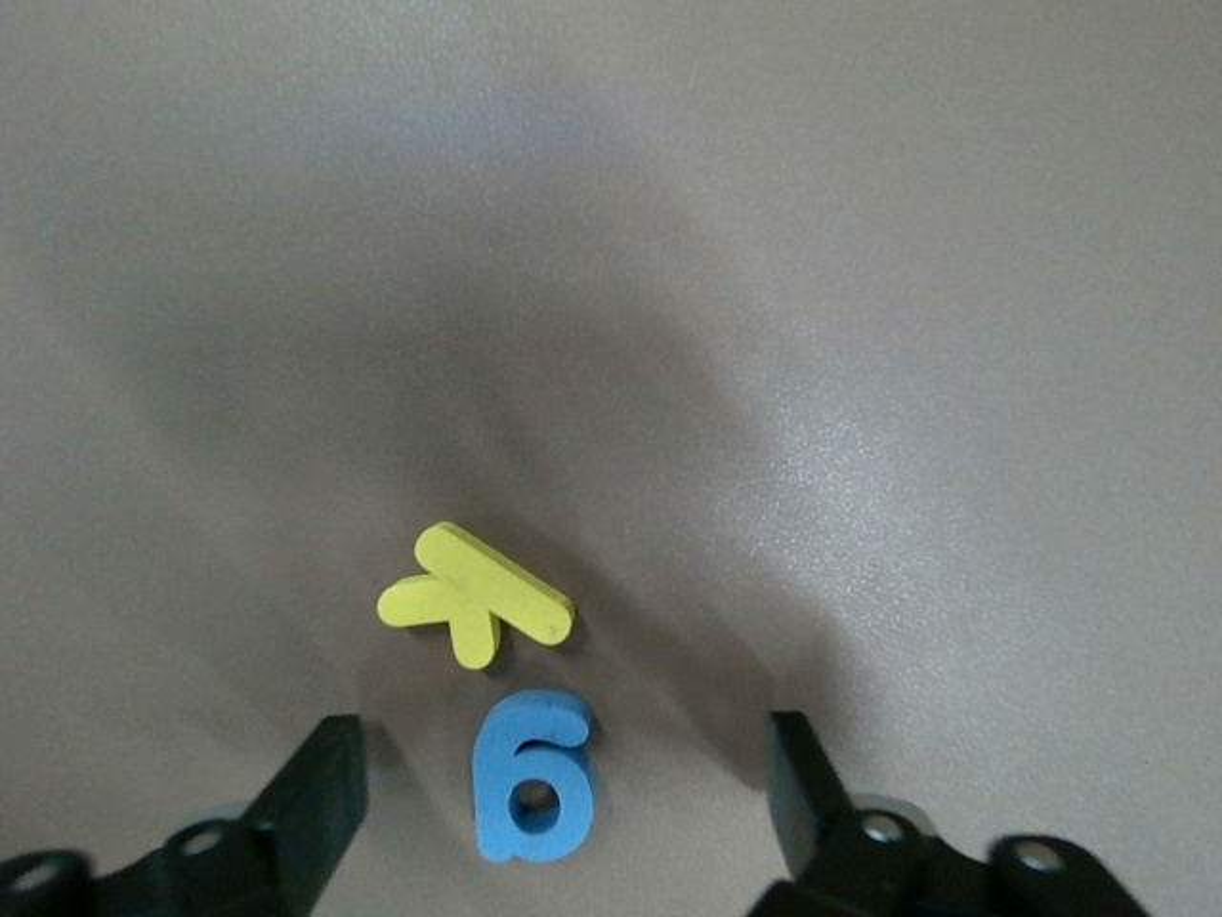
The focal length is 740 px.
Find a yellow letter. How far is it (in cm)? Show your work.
Location: (472, 597)
Edges: (452, 649), (511, 560)
Size in pixels = sqrt((511 - 452)^2 + (649 - 560)^2) = 107 px
Actual size ≈ 2.0 cm
Depth = focal length * actual size / size in pixels = 740 * 2.0 / 107 = 13.8 cm
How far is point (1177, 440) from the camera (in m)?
0.141
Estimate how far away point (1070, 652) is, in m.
0.145
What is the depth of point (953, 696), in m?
0.147
